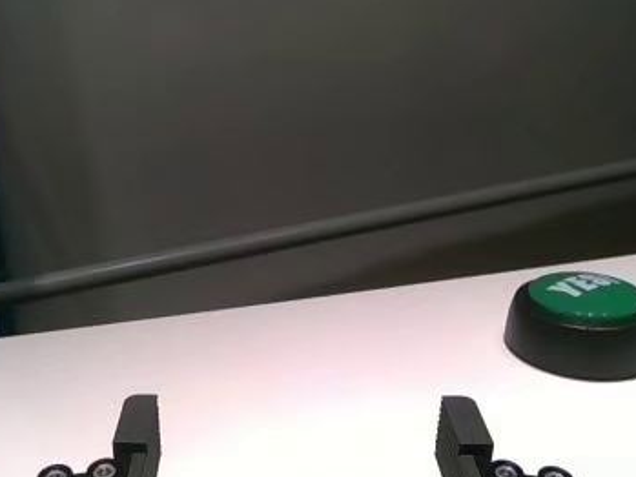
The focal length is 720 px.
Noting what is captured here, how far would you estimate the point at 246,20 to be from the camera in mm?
824

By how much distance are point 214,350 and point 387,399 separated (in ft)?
0.397

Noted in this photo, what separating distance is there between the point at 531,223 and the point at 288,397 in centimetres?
67.3

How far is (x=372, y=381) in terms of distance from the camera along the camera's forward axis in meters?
0.412

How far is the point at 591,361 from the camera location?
1.320 feet

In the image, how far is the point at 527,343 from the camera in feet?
1.391

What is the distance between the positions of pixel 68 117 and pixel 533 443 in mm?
623

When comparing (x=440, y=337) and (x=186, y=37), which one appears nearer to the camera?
(x=440, y=337)

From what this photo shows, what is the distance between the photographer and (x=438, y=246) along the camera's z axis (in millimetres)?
943

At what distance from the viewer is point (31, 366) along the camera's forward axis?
446mm

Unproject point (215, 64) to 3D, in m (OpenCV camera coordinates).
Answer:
(-0.120, -0.203, 0.828)

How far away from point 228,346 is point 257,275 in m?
0.397

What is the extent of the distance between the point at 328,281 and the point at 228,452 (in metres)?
0.544

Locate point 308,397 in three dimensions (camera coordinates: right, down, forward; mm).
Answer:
(-5, 89, 399)

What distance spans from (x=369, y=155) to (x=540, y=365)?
0.560 metres

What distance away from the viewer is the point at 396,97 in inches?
36.49

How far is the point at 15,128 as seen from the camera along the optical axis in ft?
2.527

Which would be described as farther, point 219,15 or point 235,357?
point 219,15

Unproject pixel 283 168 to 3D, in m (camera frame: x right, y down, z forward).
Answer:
(-0.045, -0.089, 0.903)

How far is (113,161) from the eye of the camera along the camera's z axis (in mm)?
820

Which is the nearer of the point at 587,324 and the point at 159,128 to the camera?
the point at 587,324

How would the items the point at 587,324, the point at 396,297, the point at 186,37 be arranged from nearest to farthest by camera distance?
the point at 587,324 < the point at 396,297 < the point at 186,37

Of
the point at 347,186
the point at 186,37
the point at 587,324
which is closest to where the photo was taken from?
the point at 587,324
